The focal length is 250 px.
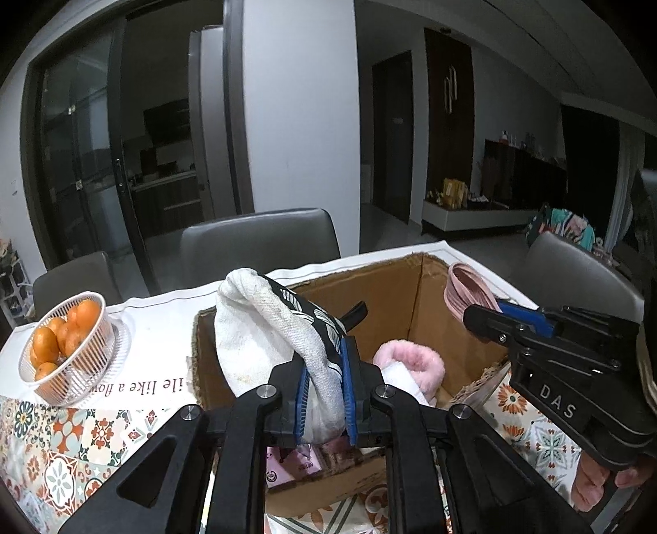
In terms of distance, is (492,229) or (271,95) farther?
(492,229)

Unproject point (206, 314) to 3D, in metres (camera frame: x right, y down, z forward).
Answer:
(-0.093, 0.028, 0.182)

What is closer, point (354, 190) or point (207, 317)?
point (207, 317)

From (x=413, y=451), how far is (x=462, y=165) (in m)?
2.916

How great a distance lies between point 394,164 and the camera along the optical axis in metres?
2.781

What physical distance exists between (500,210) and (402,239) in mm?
1209

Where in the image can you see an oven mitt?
(263,325)

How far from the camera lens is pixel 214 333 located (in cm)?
19.0

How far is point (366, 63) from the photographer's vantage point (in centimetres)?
242.9

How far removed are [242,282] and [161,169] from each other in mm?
3624

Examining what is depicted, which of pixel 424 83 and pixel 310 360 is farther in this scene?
pixel 424 83

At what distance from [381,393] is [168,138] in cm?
356.7

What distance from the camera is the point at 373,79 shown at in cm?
253.6

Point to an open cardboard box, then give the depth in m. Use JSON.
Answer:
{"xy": [394, 296], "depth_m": 0.264}

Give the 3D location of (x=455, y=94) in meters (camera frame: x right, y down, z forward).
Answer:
(1.279, -1.817, 1.741)

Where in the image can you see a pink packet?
(287, 464)

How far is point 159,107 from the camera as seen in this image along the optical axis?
6.848ft

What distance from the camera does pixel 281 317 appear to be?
0.104 meters

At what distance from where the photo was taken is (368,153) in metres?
3.168

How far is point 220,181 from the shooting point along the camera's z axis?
1232mm
